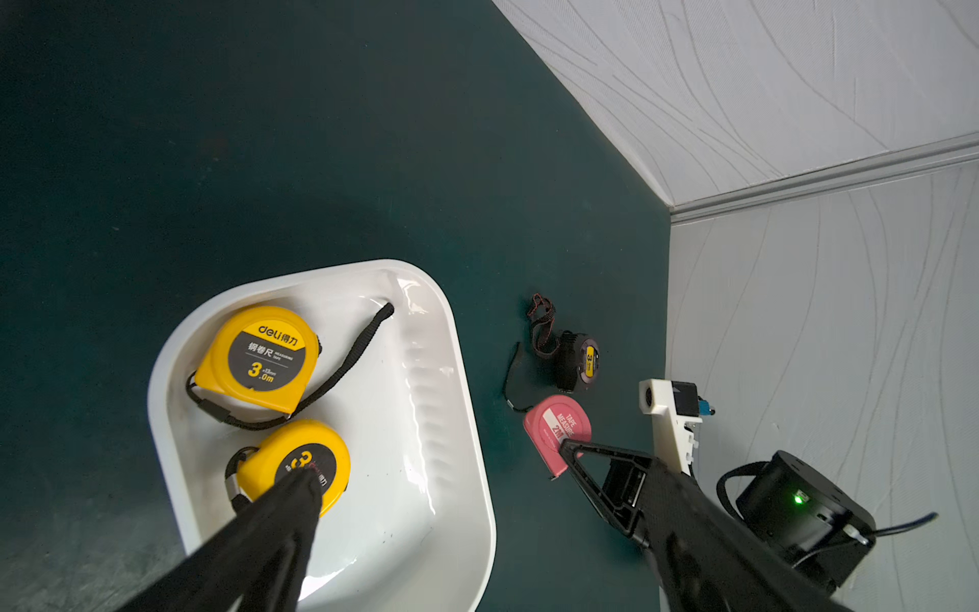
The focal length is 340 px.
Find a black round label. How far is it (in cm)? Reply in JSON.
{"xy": [311, 455], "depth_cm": 20.9}
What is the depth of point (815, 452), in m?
0.510
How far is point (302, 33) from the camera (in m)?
0.251
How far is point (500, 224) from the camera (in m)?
0.369
